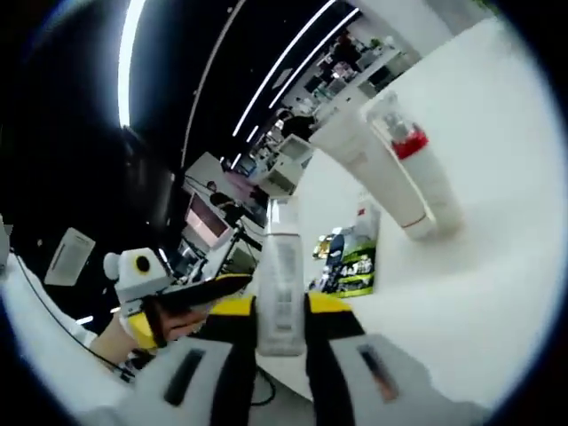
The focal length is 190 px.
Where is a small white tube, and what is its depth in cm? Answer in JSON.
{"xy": [280, 296], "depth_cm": 9.9}
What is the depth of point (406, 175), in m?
0.15
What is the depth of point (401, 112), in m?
0.12
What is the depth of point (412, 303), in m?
0.15
